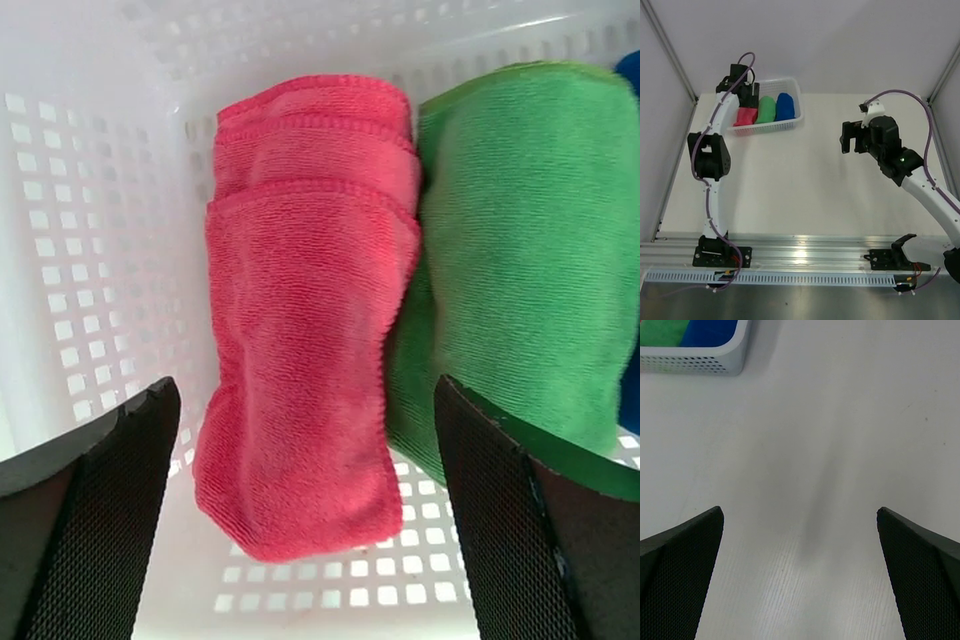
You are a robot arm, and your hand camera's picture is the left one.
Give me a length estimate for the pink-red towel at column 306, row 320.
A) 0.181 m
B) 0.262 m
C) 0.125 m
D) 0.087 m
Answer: A) 0.181 m
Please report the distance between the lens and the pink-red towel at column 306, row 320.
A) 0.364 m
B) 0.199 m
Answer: B) 0.199 m
